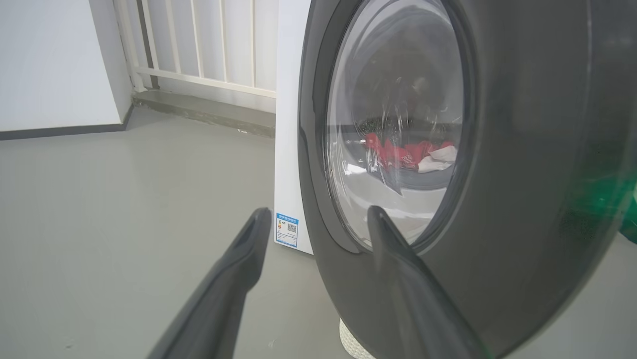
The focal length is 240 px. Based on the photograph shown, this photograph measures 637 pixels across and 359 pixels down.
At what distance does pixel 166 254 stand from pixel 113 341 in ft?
0.742

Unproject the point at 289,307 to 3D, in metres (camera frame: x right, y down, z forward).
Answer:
(-0.067, 0.312, 0.559)

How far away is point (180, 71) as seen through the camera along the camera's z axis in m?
1.176

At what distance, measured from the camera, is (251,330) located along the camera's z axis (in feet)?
1.664

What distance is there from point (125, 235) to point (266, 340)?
533 millimetres

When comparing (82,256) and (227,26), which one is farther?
(227,26)

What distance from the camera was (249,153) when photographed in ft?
3.773

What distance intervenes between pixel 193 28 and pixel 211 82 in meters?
0.237

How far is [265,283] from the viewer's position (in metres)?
0.607

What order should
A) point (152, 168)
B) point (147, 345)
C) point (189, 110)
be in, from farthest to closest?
point (189, 110), point (152, 168), point (147, 345)

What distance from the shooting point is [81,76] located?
40.74 inches

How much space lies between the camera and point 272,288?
59.7 cm

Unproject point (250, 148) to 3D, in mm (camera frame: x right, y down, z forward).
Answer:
(-336, -124, 1185)

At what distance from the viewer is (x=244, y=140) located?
124.7 cm

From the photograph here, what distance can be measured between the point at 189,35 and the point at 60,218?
2.917 ft

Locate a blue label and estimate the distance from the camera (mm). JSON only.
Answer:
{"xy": [287, 230], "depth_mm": 656}

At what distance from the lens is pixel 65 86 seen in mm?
1045

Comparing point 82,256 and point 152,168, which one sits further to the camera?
point 152,168
